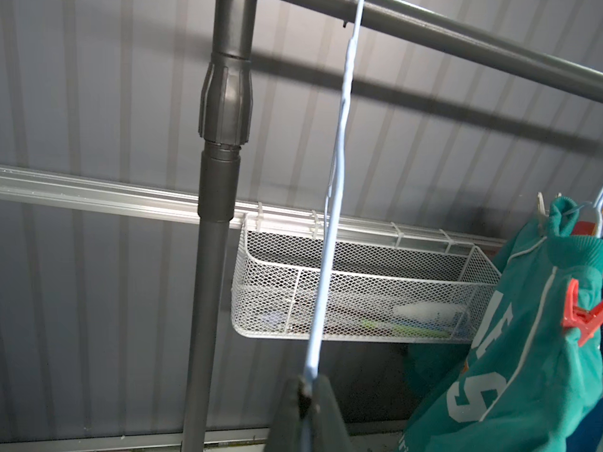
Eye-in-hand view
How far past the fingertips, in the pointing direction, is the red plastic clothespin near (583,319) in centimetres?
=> The red plastic clothespin near (583,319): 10.5 centimetres.
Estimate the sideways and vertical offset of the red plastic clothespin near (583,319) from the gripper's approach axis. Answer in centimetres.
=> Go 19.4 centimetres to the right and 7.6 centimetres down.
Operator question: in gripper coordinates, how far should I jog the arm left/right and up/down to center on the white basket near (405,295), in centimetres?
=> The alignment correction needed for the white basket near (405,295) in the gripper's own frame is 15.5 centimetres to the right and 24.5 centimetres down.
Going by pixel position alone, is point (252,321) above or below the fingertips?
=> Point (252,321) appears above the fingertips in the image.
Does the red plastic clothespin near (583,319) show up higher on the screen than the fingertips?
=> Yes.
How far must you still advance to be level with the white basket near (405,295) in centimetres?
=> 32.4 centimetres forward.
